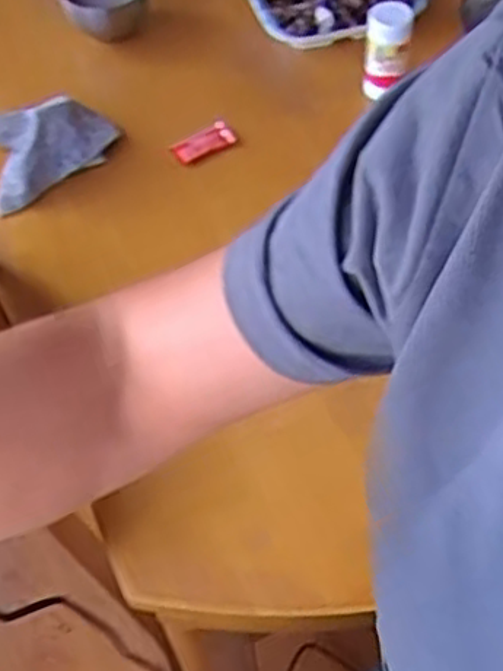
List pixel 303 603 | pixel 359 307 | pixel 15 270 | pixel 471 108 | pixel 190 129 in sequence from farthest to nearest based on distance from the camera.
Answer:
pixel 190 129 > pixel 15 270 > pixel 303 603 > pixel 359 307 > pixel 471 108

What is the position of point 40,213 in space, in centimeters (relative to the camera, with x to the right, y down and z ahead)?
(-24.5, -13.9, 106.0)

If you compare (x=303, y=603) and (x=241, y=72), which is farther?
(x=241, y=72)

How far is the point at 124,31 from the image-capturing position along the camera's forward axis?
122.2 cm

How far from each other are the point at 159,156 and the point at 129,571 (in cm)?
53.9

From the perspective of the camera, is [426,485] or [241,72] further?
[241,72]

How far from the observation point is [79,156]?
1094 millimetres

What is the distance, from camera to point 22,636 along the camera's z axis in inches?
55.99

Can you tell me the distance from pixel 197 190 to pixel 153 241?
0.273 feet

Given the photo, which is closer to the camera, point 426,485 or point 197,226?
point 426,485

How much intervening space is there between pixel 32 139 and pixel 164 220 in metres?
0.175

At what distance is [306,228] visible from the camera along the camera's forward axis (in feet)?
1.110

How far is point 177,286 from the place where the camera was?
1.259 feet

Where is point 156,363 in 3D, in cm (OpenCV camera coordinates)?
(-3.9, 1.2, 37.0)

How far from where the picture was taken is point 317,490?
0.809 meters

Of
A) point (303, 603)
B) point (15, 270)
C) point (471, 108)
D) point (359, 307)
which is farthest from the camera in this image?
point (15, 270)

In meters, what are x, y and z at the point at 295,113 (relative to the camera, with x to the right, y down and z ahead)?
(0.057, -0.284, 1.176)

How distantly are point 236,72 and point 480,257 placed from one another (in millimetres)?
949

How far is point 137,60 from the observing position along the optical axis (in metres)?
1.197

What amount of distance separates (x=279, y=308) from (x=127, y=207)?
780 mm

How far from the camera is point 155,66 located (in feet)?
3.909

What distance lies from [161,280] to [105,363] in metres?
0.046

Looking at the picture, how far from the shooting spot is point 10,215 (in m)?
1.051
